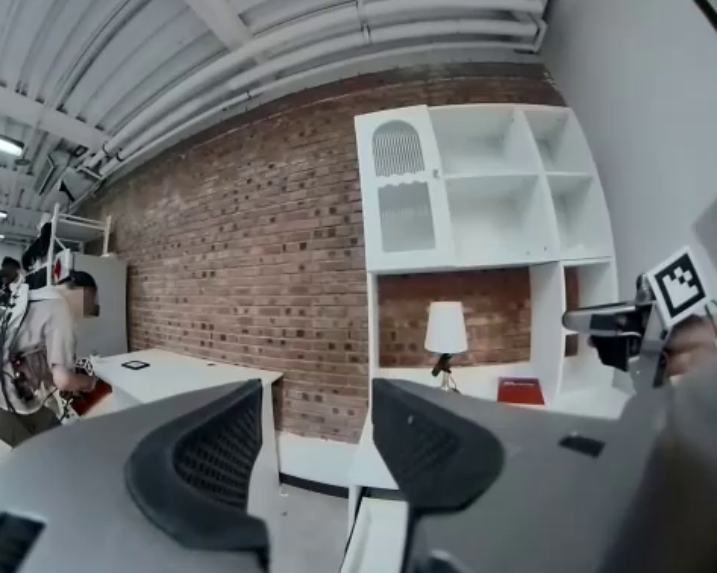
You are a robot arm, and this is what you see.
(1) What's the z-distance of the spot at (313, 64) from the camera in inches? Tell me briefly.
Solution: About 39.9in from the camera.
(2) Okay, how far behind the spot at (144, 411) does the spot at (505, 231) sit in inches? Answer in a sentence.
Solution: I'd say 36.3in.
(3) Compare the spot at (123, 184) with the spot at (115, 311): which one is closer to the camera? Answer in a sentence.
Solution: It looks like the spot at (115, 311) is nearer.
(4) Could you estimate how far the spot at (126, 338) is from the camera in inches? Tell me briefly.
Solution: Estimated at 55.3in.
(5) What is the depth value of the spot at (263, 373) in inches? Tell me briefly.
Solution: 46.6in from the camera.
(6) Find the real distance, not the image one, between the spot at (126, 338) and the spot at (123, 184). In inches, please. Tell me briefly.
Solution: Around 66.9in.
